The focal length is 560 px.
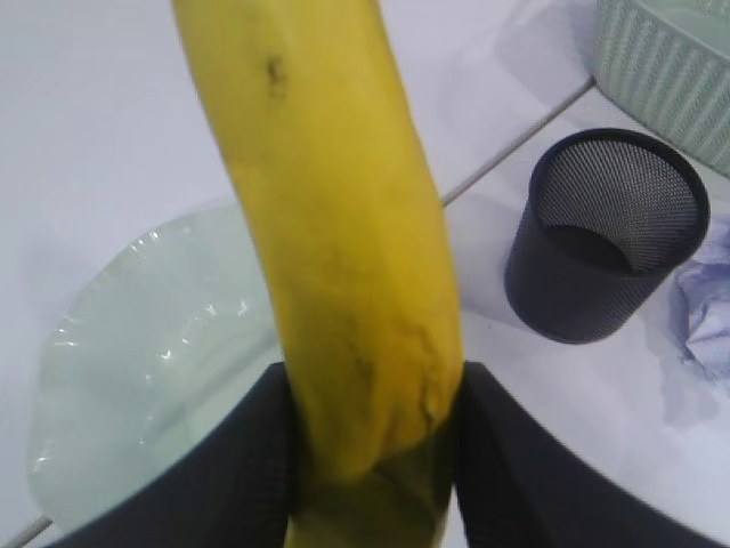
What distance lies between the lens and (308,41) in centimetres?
7.2

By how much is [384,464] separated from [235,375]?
261mm

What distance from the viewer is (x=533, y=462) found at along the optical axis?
0.263 feet

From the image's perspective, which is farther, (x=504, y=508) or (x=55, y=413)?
(x=55, y=413)

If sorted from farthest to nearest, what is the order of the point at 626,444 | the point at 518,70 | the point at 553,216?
1. the point at 518,70
2. the point at 553,216
3. the point at 626,444

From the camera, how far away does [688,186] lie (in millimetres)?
274

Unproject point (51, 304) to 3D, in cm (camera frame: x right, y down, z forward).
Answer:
(-20.5, 3.2, 37.0)

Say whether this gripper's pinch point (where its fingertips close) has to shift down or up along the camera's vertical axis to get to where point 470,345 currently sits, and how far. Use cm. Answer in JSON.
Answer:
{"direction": "down", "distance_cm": 2.3}

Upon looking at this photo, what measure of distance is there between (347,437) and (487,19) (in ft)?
1.447

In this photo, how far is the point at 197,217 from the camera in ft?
1.154

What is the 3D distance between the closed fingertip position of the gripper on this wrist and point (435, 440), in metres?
0.028

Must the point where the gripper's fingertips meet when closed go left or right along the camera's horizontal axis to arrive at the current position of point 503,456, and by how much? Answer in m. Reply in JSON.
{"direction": "right", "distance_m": 0.018}

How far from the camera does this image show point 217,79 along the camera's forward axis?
3.01 inches

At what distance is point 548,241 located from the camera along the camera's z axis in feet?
0.867

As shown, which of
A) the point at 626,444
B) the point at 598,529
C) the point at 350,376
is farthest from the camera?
the point at 626,444

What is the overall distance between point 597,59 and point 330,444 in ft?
1.285

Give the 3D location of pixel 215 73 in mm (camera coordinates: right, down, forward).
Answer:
(-20, -25, 76)

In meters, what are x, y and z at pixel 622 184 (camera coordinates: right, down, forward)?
(0.139, -0.038, 0.307)

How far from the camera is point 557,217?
1.142 feet

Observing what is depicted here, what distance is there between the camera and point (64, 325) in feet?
1.046

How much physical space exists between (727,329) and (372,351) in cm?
28.5

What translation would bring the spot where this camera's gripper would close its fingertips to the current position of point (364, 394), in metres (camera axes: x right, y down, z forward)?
(-0.002, -0.010, -0.033)

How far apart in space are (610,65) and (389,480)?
38.1 cm

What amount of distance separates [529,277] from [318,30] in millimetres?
258

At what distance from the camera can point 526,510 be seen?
70 mm

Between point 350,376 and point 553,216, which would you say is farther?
point 553,216

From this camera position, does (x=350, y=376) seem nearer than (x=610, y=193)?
Yes
